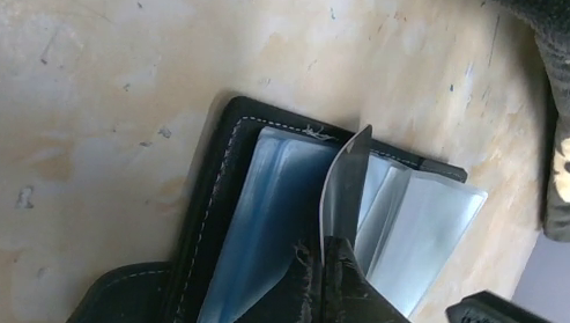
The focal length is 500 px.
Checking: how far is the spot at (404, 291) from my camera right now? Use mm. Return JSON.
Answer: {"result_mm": 207}
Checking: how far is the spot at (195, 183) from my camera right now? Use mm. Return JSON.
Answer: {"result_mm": 116}
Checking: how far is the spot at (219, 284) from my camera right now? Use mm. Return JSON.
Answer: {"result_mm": 130}
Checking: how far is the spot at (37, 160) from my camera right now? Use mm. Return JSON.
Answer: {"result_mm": 87}
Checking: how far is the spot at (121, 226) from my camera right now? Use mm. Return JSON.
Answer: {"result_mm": 105}
